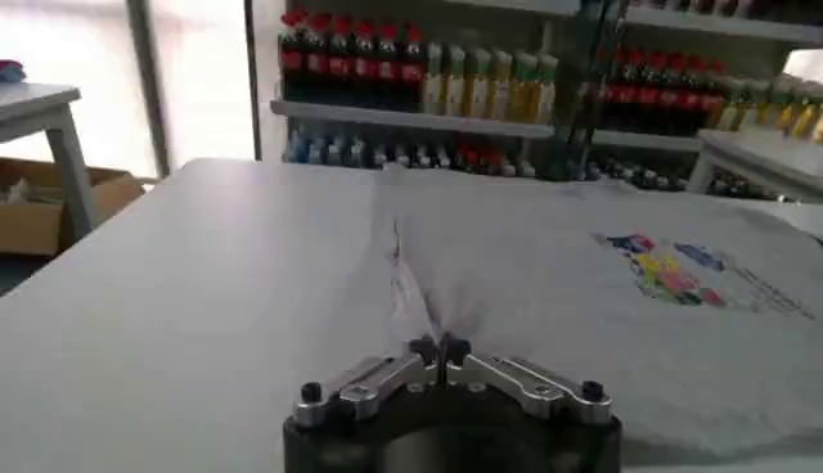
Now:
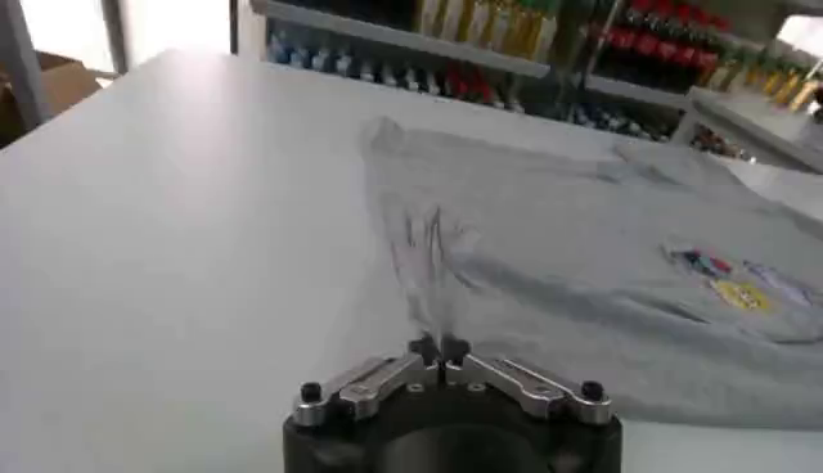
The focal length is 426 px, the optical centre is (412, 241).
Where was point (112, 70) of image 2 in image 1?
[155, 176]
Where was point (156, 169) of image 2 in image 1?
[164, 276]
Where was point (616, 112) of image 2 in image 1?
[628, 162]
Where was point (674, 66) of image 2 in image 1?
[679, 112]
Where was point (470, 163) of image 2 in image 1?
[463, 238]
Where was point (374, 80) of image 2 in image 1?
[388, 159]
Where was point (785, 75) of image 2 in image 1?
[798, 106]
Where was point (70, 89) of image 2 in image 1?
[115, 199]
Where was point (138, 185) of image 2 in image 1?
[146, 294]
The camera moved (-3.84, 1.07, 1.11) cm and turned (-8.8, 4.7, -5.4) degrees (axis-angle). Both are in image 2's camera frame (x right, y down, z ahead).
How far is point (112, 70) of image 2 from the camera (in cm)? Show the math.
Same point in image 1: (155, 176)
Lens distortion: small
Without the rotation = (155, 176) rotated by (8.8, -4.7, 5.4) degrees = (104, 73)
Parallax in x = 104 - 112 = -8 px, too small to triangulate
Estimated depth ≈ 179.8 cm
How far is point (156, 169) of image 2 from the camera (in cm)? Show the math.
Same point in image 1: (164, 276)
Lens distortion: small
Without the rotation = (164, 276) rotated by (8.8, -4.7, 5.4) degrees = (115, 184)
Parallax in x = 115 - 156 = -41 px
Pixels from centre = 115 - 412 = -297 px
Depth = (focal length * move right - pixels from centre * move ahead) / parallax = (426 * (-3.84) - (-297) * 1.11) / (-41) = (-1635.84 - (-329.67)) / (-41) = -1306.17 / (-41) = 31.9 cm
